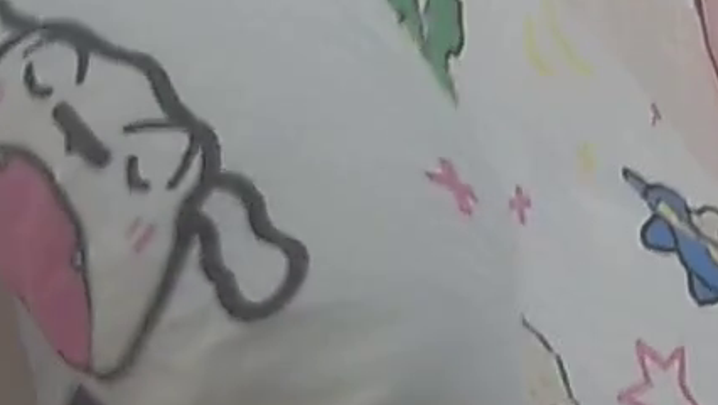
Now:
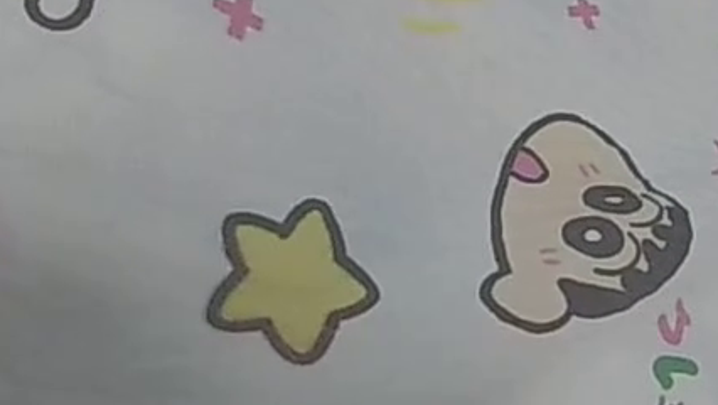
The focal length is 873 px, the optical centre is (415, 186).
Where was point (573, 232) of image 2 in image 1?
moved
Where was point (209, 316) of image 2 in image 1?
moved
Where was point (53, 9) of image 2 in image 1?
moved
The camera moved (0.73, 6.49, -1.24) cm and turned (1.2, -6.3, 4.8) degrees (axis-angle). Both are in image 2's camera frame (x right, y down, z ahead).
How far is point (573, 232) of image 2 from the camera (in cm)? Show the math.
Same point in image 1: it moved, so can't triangulate
Depth by eye ≈ 14.1 cm
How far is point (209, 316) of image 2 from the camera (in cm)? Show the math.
Same point in image 1: it moved, so can't triangulate
Depth by eye ≈ 10.0 cm
